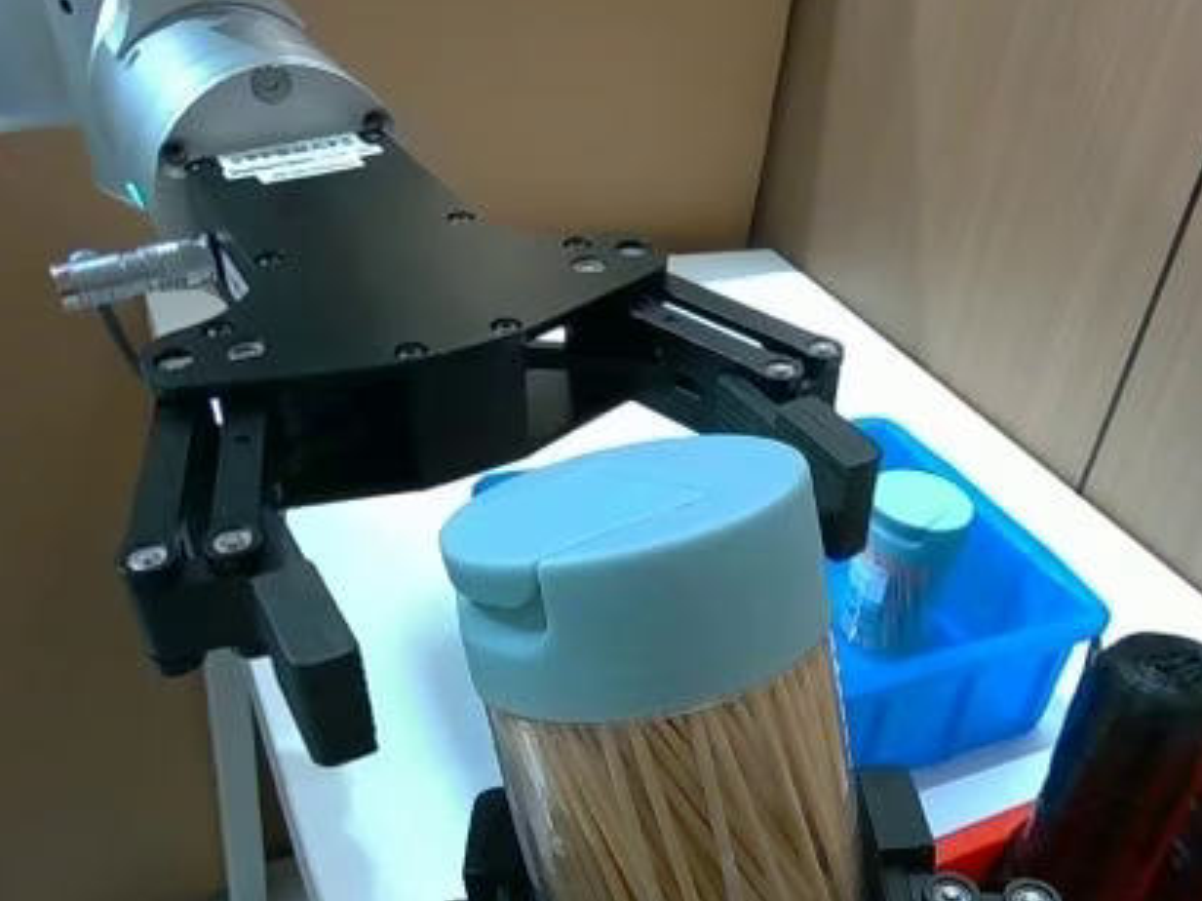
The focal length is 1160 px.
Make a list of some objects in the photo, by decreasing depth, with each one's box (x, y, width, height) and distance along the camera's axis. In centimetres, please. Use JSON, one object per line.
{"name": "blue plastic bin", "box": [836, 418, 272, 348], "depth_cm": 53.7}
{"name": "small teal-lidded container", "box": [836, 468, 138, 187], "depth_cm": 51.0}

